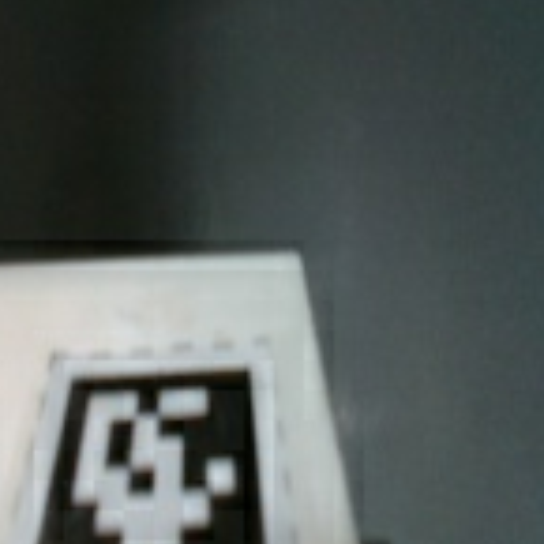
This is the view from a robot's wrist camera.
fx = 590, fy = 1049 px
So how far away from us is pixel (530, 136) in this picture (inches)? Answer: Pixel (530, 136) sits about 5.5 inches away.
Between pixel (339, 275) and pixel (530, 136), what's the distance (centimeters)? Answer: Straight line: 4.6 centimeters.
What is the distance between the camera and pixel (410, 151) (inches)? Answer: About 5.3 inches.
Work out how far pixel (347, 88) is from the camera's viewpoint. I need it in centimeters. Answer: About 12.9 centimeters.
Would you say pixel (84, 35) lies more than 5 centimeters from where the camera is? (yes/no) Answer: Yes.
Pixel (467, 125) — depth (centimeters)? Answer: Depth: 13.6 centimeters.
